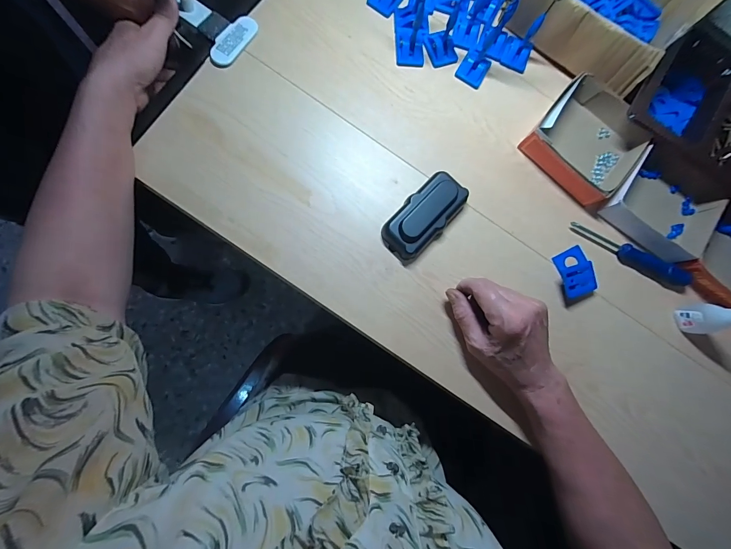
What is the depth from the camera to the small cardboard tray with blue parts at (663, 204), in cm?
41.3
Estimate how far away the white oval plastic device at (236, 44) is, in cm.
39.8
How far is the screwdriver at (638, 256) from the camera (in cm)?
40.6
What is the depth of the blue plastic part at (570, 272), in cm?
39.8
